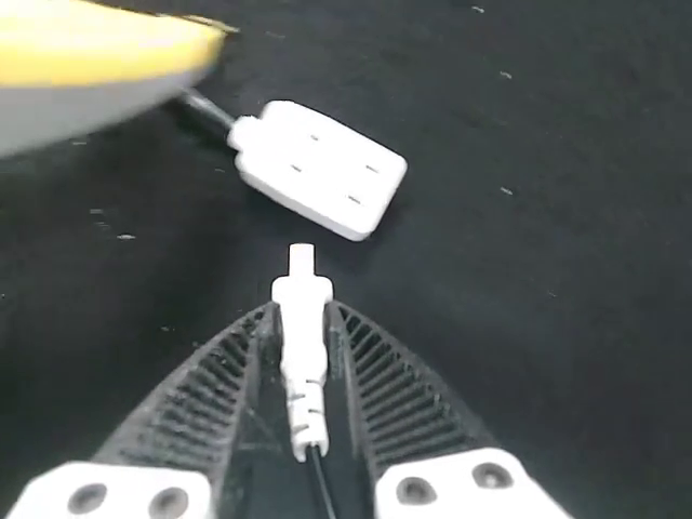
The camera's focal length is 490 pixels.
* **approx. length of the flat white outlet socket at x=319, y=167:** 2.3 inches
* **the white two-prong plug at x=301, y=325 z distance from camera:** 4.9 inches
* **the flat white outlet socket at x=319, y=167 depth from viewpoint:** 6.1 inches
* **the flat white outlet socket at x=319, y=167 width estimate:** 1.2 inches
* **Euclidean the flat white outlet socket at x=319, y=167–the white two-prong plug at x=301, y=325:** 2.1 inches
